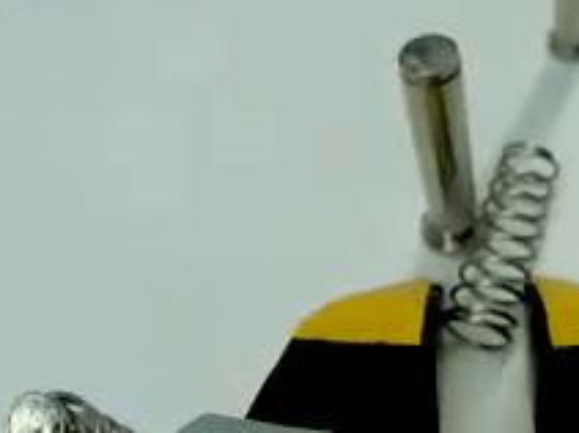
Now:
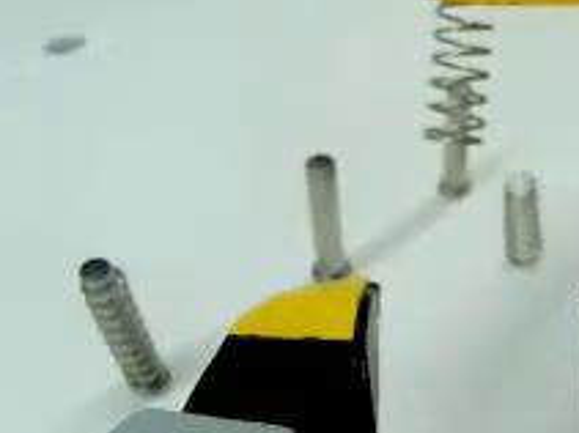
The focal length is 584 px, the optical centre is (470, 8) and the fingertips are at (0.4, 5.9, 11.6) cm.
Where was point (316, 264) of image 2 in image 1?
[427, 224]
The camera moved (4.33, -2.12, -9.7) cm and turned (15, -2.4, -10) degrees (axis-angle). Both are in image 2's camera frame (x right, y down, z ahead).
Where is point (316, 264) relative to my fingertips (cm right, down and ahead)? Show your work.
Same point in image 1: (427, 224)
Lens distortion: too large to triangulate
Depth by eye ≈ 21.1 cm
Right of the camera ≈ -6.1 cm
Down from the camera ≈ 10.2 cm
From the fingertips = (right, down, depth) - fingertips = (-6.1, 10.2, 21.1) - (0.4, 5.9, 11.6) = (-6.5, 4.3, 9.5) cm
Is that point where the fingertips would close? no
